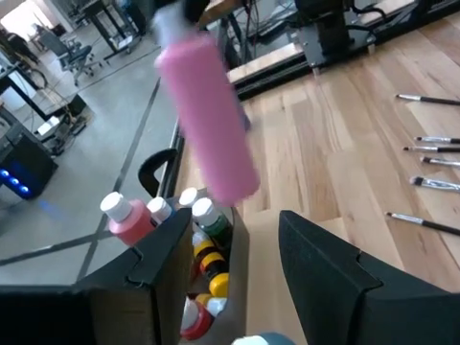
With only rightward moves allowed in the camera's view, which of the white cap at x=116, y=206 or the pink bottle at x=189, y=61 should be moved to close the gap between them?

the white cap

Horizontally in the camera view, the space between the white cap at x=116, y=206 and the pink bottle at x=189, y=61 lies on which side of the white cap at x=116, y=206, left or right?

right

